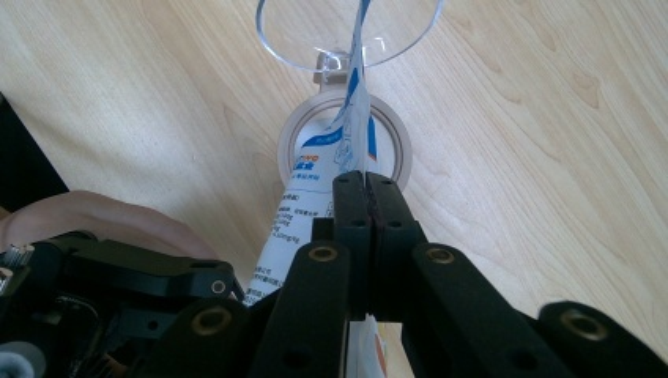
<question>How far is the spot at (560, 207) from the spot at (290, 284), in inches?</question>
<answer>12.8 inches.</answer>
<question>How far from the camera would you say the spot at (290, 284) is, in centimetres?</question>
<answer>6.4 centimetres.</answer>
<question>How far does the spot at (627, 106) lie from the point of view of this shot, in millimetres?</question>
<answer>318 millimetres.</answer>
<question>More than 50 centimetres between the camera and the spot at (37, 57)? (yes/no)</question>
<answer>No.</answer>
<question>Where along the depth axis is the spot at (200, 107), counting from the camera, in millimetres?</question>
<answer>282 millimetres.</answer>
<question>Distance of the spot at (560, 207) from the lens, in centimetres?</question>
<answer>30.9 centimetres.</answer>
